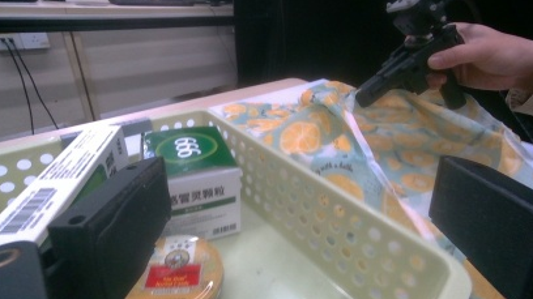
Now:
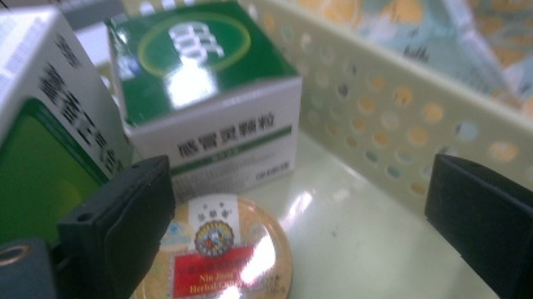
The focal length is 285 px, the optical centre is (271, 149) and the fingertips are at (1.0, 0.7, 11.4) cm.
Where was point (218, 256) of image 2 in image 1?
[177, 268]
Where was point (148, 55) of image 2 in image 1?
[160, 151]
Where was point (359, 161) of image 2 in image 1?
[283, 228]
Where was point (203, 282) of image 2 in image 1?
[164, 281]
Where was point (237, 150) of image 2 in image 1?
[200, 207]
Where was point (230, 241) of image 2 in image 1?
[186, 261]
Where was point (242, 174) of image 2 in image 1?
[203, 226]
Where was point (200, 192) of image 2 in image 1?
[174, 233]
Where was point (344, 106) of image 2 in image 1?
[272, 190]
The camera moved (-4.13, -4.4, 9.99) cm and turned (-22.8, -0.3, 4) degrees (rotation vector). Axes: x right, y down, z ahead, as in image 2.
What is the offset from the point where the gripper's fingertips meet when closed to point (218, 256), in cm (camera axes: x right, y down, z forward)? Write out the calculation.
Match in image 1: (177, 268)
Lens distortion: small
Corrected for the turn = (177, 268) rotated by (22.8, 0.3, -4) degrees = (190, 154)
Shift in y = 154 - 256 = -102 px
Pixels from centre = 154 - 149 = 5 px
Depth = (focal length * move down - pixels from centre * move ahead) / shift = (285 * (-4.4) - 5 * 9.99) / (-102) = (-1254 - 49.95) / (-102) = -1303.95 / (-102) = 12.8 cm
Right of the camera = (x - centre x) * depth / focal length = (218 - 271) * 12.8 / 285 = -2.4 cm
Down from the camera = (y - centre y) * depth / focal length = (256 - 149) * 12.8 / 285 = 4.8 cm
From the fingertips = (right, down, depth) - fingertips = (-2.4, 4.8, 12.8) - (1.0, 0.7, 11.4) = (-3.4, 4.1, 1.4) cm
Is that point where the fingertips would close? no
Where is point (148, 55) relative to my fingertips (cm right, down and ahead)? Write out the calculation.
Match in image 1: (160, 151)
Lens distortion: small, but the parallax is too slight for a reliable depth
Depth by eye: about 13.2 cm
Right of the camera = (x - centre x) * depth / focal length = (148 - 271) * 13.2 / 285 = -5.7 cm
Down from the camera = (y - centre y) * depth / focal length = (55 - 149) * 13.2 / 285 = -4.4 cm
From the fingertips = (right, down, depth) - fingertips = (-5.7, -4.4, 13.2) - (1.0, 0.7, 11.4) = (-6.7, -5.1, 1.8) cm
Is that point where the fingertips would close? no
